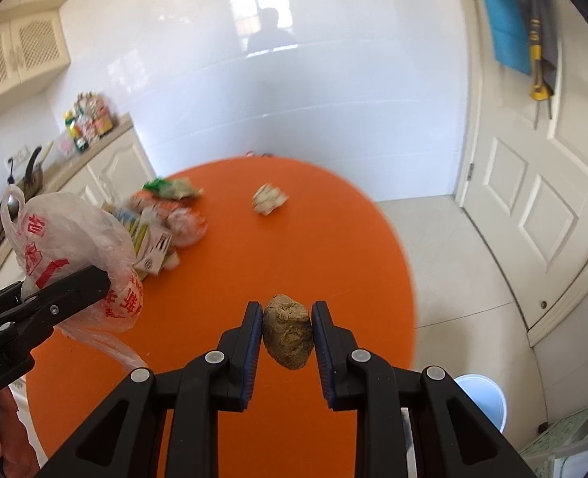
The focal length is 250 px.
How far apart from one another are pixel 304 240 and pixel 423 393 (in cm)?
19.6

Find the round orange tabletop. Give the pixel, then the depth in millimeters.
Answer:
[290, 237], 256 millimeters

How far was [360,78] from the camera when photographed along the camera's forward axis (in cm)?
87.9

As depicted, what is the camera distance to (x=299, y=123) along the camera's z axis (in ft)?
3.42

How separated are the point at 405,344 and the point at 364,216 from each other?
143mm

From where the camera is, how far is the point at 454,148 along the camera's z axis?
1.07 meters

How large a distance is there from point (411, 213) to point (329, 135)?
588 millimetres

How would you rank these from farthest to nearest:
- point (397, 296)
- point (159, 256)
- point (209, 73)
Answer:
1. point (209, 73)
2. point (159, 256)
3. point (397, 296)

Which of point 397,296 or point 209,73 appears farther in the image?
point 209,73

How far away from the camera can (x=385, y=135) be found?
1.07 meters

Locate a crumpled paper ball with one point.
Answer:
[269, 198]

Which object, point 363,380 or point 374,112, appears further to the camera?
point 374,112

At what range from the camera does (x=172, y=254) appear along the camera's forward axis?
245 mm

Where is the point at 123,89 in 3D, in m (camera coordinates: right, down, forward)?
(-0.809, -0.732, 0.833)

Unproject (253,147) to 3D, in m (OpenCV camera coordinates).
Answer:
(-0.191, -0.433, 1.120)

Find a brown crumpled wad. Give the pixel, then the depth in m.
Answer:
[287,330], 0.108 m

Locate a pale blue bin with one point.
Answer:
[483, 399]

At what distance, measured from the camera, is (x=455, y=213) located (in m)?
1.17

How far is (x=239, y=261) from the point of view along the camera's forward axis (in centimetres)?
24.5

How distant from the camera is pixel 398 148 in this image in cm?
110.6

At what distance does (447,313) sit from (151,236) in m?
0.99
